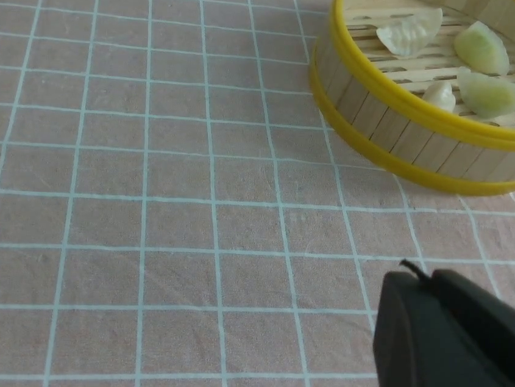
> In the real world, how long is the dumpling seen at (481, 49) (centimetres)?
5.2 cm
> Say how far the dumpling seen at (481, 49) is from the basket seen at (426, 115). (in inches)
5.3 in
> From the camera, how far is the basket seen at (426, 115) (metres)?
0.374 m
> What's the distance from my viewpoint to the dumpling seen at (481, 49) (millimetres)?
460 mm
